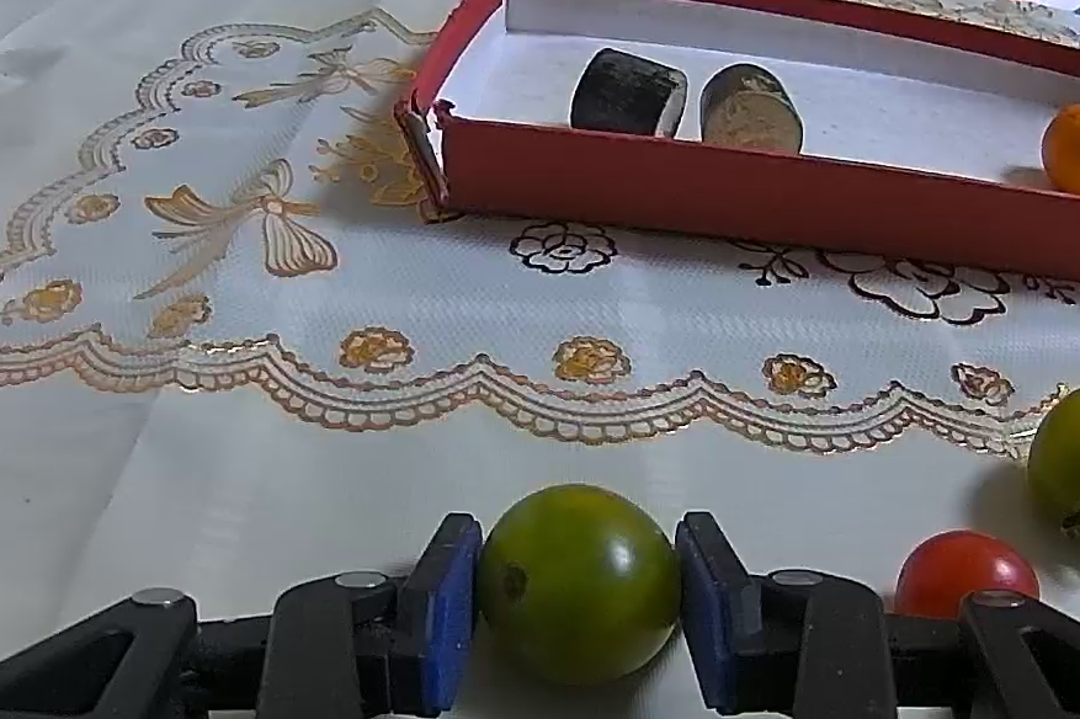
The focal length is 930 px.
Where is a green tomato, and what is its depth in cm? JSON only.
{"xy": [578, 584], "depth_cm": 13.5}
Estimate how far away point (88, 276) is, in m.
0.243
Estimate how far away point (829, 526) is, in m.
0.192
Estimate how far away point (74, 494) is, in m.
0.176
